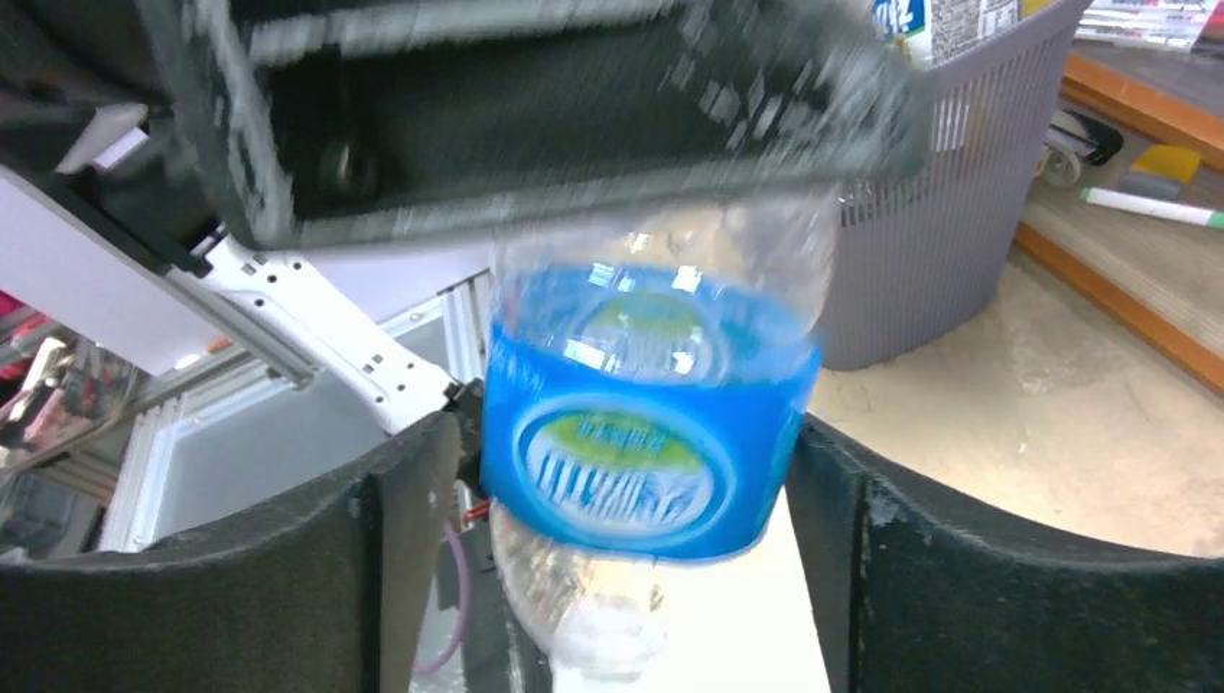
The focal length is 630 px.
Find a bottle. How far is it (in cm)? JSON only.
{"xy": [656, 352], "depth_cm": 9.8}
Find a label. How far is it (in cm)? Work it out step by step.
Location: (640, 446)
Edges: (488, 375), (790, 451)
Span in pixels = sqrt((790 - 488)^2 + (451 - 375)^2) = 311 px
Actual span: about 5.5 cm
Distance from the camera = focal length * actual span / span in pixels = 630 * 5.5 / 311 = 11.1 cm
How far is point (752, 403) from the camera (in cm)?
10.1
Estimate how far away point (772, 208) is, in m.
0.09
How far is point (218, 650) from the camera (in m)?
0.06
